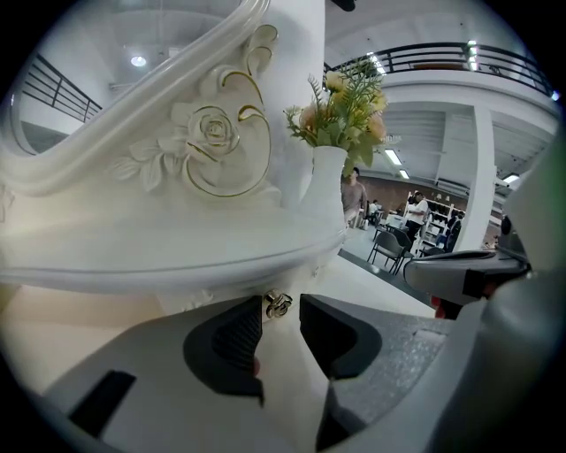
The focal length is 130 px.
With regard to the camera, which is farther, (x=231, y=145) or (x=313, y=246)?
(x=231, y=145)

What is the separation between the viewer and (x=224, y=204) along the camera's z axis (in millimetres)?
170

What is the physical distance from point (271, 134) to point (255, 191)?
9.9cm

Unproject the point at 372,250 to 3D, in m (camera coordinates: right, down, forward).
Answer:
(1.677, 0.445, 2.203)

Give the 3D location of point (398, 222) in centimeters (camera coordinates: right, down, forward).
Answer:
(327.5, -12.6, 310.3)

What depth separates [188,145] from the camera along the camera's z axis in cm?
11.7

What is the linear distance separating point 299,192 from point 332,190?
65 millimetres

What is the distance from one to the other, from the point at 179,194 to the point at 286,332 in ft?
0.635

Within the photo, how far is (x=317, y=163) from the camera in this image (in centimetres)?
20.1

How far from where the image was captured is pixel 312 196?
0.692 feet

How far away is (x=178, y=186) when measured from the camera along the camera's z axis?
133 millimetres

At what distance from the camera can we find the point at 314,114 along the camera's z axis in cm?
16.4

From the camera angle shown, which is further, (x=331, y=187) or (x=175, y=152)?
(x=331, y=187)

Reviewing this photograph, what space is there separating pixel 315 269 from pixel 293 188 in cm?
16.0

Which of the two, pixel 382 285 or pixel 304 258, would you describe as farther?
pixel 382 285

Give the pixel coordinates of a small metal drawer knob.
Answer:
(278, 304)

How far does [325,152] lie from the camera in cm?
18.7

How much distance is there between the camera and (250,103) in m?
0.143
